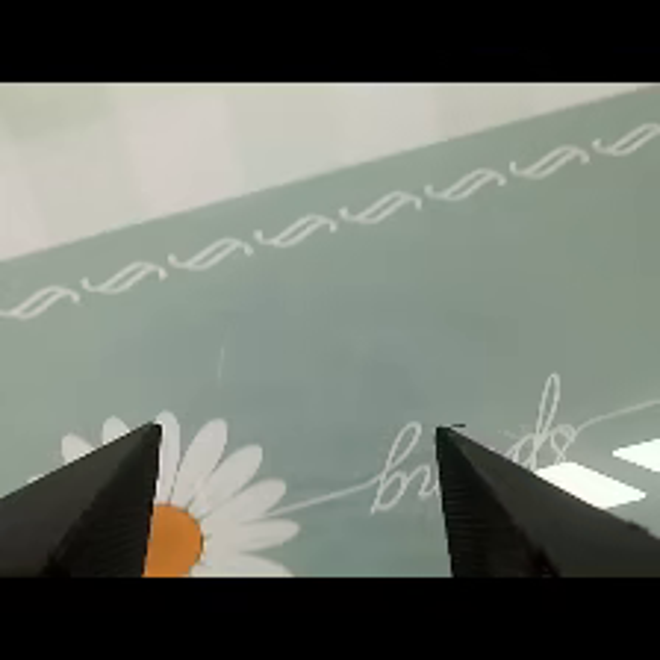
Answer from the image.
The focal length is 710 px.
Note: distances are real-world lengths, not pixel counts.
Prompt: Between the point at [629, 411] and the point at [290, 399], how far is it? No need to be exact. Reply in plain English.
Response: Straight-line distance, the point at [290, 399] to the point at [629, 411]: 16 cm.

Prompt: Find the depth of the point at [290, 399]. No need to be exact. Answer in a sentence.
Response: Seen from the camera, the point at [290, 399] lies at a depth of 30 cm.

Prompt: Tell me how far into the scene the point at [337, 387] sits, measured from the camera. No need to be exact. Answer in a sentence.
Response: From the viewpoint of this photo, the point at [337, 387] is 30 cm away.

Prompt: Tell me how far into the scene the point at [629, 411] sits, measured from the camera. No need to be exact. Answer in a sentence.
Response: The depth of the point at [629, 411] is 33 cm.

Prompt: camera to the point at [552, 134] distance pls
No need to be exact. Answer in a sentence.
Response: The scene depth at the point at [552, 134] is 29 cm.

